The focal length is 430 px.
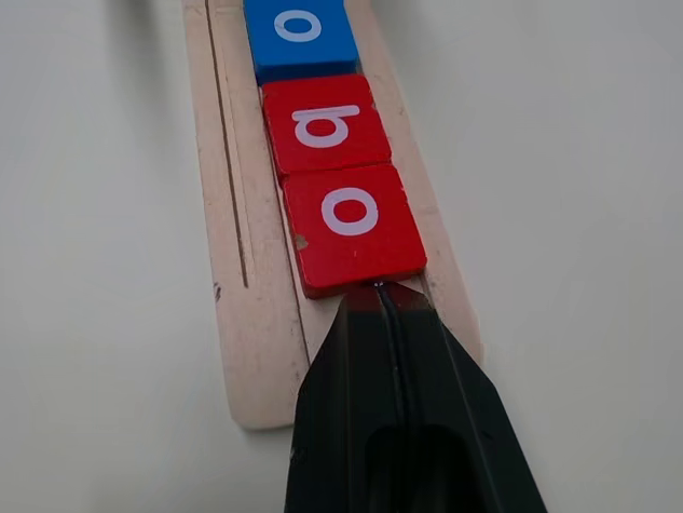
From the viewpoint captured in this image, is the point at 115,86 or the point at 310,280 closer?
the point at 310,280

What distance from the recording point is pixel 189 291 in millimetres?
113

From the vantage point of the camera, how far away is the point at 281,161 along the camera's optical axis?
4.54 inches

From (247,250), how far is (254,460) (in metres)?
0.05

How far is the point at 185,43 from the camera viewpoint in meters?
0.14

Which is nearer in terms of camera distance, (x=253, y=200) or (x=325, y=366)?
(x=325, y=366)

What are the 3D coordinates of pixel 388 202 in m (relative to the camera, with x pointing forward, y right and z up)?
(0.116, 0.013, 0.015)

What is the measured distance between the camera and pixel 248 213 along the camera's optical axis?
114mm

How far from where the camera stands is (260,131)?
123 millimetres

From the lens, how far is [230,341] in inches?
4.00

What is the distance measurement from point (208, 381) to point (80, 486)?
0.116 feet

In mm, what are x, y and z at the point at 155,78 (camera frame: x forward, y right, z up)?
(134, -59, 57)

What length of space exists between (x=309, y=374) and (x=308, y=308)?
0.03 m

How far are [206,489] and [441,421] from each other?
0.07 meters

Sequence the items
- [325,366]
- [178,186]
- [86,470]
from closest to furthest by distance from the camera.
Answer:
[325,366] → [86,470] → [178,186]

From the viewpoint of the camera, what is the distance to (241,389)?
98 mm

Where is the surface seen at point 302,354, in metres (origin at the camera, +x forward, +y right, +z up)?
(0.103, -0.009, -0.024)

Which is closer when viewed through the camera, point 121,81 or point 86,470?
point 86,470

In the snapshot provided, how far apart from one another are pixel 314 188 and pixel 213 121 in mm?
37

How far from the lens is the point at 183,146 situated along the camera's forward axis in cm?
12.7

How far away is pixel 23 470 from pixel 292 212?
0.09 meters

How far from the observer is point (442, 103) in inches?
5.77

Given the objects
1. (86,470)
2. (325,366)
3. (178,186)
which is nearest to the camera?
(325,366)
